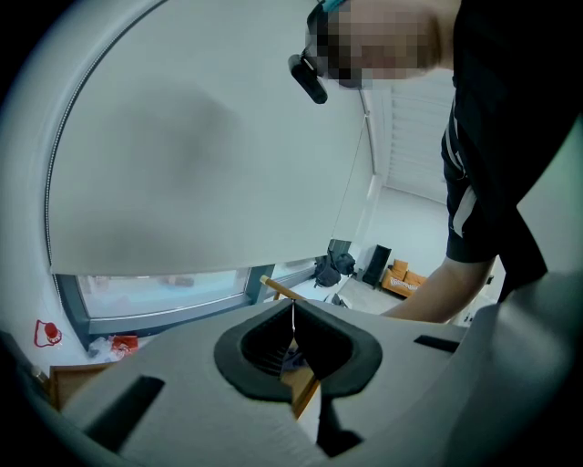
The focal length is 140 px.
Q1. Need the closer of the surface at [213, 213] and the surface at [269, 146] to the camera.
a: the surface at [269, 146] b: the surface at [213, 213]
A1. b

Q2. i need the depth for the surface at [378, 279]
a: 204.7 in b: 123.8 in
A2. b

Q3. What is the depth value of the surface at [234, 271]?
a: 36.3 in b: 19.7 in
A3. a

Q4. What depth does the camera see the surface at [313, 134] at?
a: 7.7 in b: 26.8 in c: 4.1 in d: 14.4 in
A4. b

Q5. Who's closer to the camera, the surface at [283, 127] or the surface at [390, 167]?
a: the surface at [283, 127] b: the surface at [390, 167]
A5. a

